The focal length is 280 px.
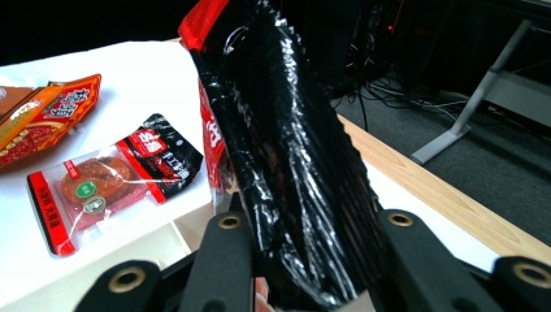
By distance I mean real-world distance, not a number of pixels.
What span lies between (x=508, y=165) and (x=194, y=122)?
1.63m

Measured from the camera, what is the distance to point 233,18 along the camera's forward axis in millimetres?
82

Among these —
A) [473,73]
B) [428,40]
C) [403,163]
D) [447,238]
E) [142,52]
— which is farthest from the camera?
[473,73]

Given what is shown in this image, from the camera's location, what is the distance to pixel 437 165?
135.8 cm

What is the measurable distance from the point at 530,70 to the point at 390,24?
798mm

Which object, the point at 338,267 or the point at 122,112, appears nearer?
the point at 338,267

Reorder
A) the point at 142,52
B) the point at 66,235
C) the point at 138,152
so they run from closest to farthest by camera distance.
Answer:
the point at 66,235 < the point at 138,152 < the point at 142,52

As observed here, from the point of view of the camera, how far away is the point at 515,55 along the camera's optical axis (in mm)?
1335

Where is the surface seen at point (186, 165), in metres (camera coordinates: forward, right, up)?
(0.311, -0.097, -0.011)

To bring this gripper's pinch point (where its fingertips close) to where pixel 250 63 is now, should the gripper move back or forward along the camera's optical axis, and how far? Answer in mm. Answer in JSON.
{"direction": "back", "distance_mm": 40}

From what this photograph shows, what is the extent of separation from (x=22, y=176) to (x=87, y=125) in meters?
0.09

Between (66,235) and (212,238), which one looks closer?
(212,238)

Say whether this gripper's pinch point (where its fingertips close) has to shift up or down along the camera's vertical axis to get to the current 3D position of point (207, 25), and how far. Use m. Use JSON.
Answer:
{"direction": "up", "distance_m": 0.050}

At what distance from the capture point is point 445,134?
4.897 feet

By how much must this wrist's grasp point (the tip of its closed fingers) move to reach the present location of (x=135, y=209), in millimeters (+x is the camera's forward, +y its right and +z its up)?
(161, -144, -46)

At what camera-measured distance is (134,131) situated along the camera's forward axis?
0.34 m

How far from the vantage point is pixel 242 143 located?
72mm

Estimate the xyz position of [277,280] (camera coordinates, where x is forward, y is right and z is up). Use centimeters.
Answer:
(6.1, 0.1, -2.7)

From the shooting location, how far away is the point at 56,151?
12.89 inches

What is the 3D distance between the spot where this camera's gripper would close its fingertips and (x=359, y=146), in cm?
30.4

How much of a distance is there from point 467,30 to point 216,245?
76.93 inches

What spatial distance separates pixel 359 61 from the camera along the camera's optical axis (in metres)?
1.70

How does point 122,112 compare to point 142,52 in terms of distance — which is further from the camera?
point 142,52

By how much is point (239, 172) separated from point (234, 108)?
0.059ft

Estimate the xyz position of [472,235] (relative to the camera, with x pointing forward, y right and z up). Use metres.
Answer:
(0.299, 0.211, -0.085)

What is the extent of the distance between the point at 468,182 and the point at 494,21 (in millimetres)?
859

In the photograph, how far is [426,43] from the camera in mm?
1426
